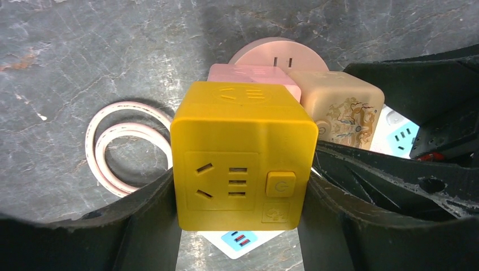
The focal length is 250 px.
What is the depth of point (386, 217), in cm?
6.8
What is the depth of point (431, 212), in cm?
11.1
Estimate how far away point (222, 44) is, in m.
0.218
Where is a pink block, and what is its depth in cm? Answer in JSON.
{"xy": [225, 73], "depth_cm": 17.3}
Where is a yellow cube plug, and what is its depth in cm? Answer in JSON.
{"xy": [245, 129], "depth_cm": 9.4}
